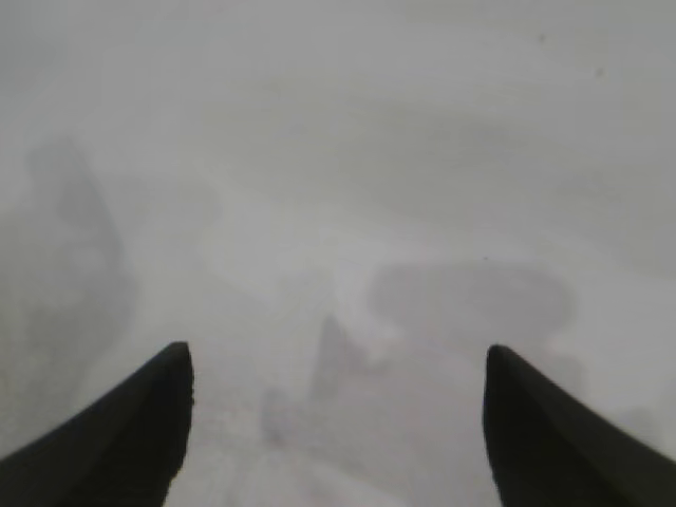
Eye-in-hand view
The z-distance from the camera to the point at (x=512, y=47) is 27.2 cm.
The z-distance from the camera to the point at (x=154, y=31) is 32.7 cm.
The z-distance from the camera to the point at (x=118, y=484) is 8.5 cm.
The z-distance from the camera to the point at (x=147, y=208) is 30.1 cm.
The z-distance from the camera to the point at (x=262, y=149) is 29.3 cm.
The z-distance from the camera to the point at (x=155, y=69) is 32.1 cm.
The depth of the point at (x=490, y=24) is 27.7 cm.
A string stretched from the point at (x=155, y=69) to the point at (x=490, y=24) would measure 19.0 cm.
